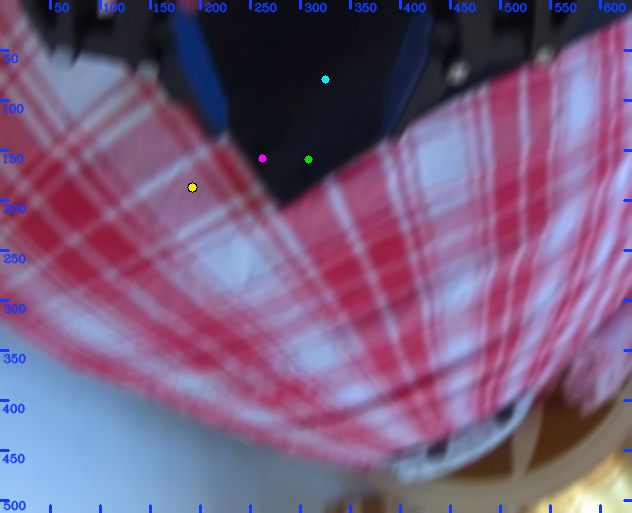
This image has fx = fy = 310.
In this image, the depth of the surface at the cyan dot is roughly 14 centimetres.
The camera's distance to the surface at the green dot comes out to 17 centimetres.
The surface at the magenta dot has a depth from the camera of 16 centimetres.
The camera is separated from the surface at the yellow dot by 16 centimetres.
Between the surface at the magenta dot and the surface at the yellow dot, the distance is 4 centimetres.
